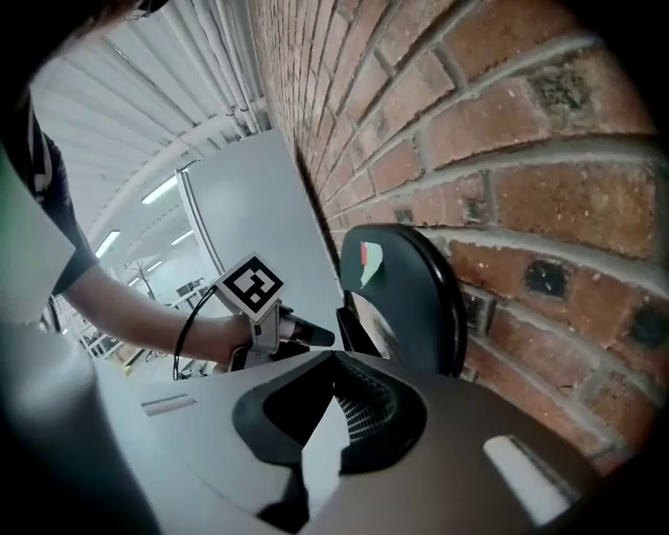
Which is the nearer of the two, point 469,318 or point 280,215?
point 469,318

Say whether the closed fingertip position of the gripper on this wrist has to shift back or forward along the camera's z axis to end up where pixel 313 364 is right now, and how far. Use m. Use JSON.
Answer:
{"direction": "back", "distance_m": 0.024}

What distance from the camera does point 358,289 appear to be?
38.1 cm

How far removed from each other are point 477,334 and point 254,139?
3.114 feet

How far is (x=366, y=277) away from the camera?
30.2cm

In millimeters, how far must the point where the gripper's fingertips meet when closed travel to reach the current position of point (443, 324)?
127

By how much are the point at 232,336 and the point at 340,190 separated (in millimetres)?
409

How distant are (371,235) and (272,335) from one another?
0.678 feet

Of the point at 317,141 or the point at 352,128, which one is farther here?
the point at 317,141

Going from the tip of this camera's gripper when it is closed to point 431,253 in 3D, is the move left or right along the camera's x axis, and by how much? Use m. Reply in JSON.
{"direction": "right", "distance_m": 0.110}

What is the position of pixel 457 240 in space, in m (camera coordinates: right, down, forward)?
(0.123, -0.031, 0.134)

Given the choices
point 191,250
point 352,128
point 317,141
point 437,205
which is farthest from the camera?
point 191,250

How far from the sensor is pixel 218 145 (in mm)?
1765

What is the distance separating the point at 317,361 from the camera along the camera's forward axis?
0.09 meters

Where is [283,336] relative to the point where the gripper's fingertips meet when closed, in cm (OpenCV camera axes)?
(-5.6, 2.8, 7.4)

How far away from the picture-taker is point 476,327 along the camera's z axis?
0.451 ft

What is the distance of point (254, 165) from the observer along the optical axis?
0.58m

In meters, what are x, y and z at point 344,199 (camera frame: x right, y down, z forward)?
(0.025, -0.195, 0.402)

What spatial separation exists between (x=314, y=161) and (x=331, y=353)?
0.63 m

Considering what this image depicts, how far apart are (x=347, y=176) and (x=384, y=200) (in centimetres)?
14.0

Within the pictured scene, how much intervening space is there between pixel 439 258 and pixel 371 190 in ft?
0.55

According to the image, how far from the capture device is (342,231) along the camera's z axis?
0.56m

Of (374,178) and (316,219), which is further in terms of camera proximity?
(316,219)

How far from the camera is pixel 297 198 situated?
2.183 ft

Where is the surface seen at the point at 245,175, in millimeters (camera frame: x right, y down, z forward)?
(-401, -431, 583)

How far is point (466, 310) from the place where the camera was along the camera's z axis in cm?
14.6

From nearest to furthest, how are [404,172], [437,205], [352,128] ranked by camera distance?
[437,205], [404,172], [352,128]
